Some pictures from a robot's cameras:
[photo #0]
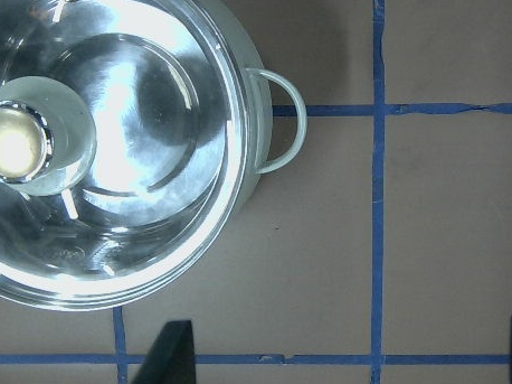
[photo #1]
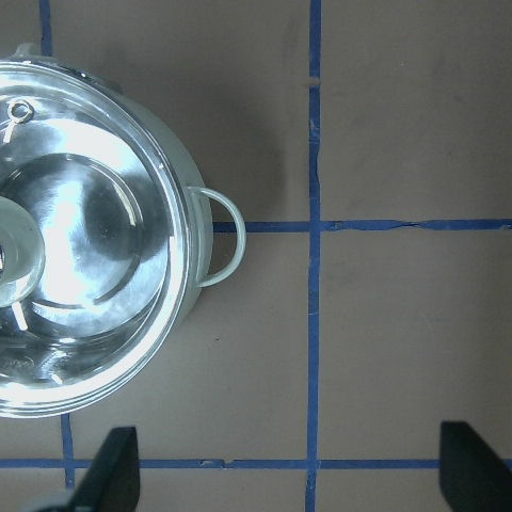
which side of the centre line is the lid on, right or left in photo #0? Left
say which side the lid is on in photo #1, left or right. Left
